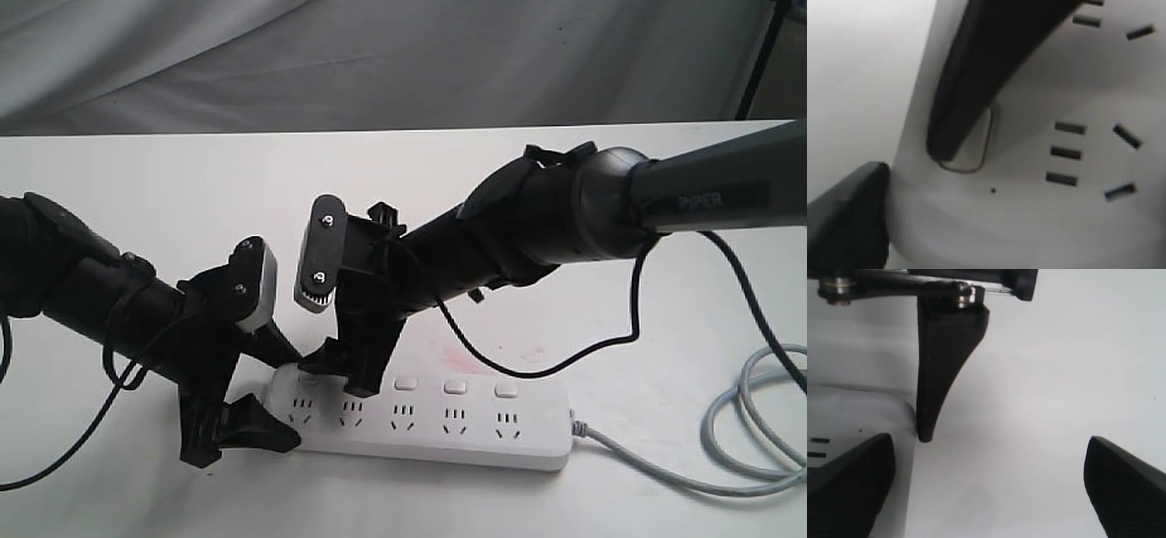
**Question:** To center the gripper on the power strip at <1112, 236>, go left or right?
**Answer:** Right

**Question:** In the robot's wrist image, does the tool tip move up or down to aim at the end switch at <979, 154>?
**Answer:** Up

**Question:** What is the lateral distance, with direction, from the gripper tips to the end switch at <979, 154>? Answer in cm.
**Answer:** 1.4cm left

